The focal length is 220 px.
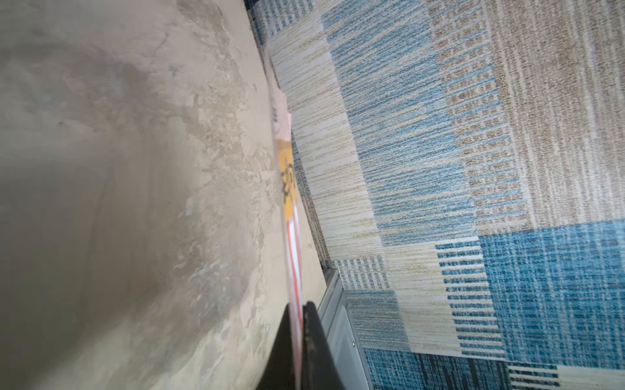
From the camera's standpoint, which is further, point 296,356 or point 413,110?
point 413,110

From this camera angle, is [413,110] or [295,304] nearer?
[295,304]

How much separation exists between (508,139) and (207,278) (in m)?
0.404

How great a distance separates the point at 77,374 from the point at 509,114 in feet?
1.539

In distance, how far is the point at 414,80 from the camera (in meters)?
0.331

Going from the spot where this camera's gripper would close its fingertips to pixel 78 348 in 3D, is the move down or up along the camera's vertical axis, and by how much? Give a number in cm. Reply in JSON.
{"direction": "down", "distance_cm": 2.6}

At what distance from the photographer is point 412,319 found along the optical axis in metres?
0.411

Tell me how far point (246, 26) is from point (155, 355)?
391mm

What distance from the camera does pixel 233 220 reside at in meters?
0.223

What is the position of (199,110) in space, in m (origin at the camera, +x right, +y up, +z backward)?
(-0.103, 0.075, -0.219)

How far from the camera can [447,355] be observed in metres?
0.400

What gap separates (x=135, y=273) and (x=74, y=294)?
0.029 meters

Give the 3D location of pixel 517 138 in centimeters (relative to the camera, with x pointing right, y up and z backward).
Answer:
(29.1, 6.5, -29.5)

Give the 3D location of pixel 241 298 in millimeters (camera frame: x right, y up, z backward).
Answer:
(-58, -98, -209)

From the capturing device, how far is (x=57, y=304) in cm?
10.9

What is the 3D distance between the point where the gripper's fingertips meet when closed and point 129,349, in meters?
0.115

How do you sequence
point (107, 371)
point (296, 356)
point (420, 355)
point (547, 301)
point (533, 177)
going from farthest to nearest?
point (420, 355) > point (547, 301) > point (533, 177) > point (107, 371) > point (296, 356)

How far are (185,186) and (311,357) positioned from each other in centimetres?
16.4

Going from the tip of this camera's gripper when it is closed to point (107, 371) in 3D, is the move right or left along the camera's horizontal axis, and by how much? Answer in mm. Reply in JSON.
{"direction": "left", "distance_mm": 106}

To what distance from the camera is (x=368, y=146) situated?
379 mm

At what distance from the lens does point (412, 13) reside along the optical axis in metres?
0.315

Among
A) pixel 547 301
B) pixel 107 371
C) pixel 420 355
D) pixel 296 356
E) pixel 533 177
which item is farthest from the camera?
pixel 420 355

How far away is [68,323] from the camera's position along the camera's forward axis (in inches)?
4.35

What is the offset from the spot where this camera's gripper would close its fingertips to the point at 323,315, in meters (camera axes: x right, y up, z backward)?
(0.033, -0.139, -0.255)

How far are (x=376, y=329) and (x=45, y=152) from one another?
0.527 metres

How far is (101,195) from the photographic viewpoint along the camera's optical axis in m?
0.135
